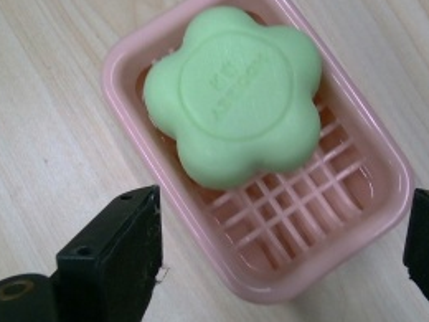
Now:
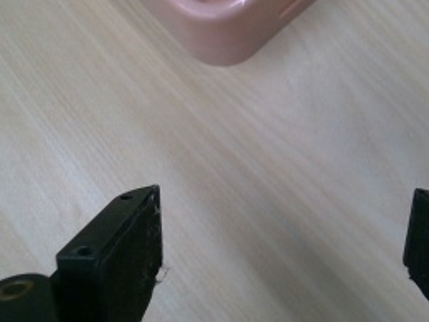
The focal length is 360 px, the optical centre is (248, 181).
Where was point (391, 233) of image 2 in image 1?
out of view
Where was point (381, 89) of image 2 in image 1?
out of view
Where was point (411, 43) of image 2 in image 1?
out of view
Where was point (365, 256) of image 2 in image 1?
out of view
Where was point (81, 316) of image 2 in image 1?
on the gripper
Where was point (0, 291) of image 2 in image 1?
on the gripper
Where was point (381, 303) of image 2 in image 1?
out of view
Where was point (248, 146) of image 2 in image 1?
out of view
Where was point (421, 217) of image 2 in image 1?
on the gripper
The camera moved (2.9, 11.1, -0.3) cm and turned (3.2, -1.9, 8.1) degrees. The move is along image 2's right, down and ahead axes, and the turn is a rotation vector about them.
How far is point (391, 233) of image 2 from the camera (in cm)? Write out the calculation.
In image 1: out of view, so can't triangulate
Depth by eye ≈ 15.0 cm
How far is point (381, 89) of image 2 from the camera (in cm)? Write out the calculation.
In image 1: out of view, so can't triangulate
Depth by eye ≈ 15.8 cm
